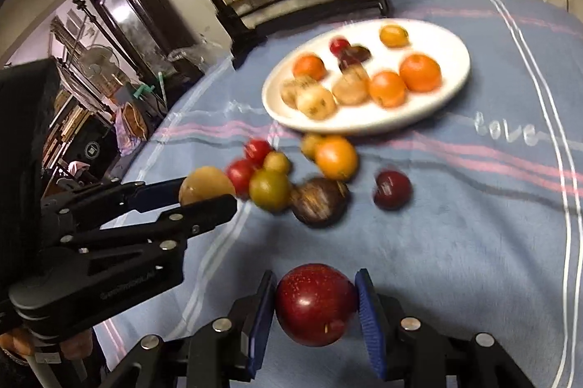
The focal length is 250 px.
The dark red fruit has a width of 3.5 cm.
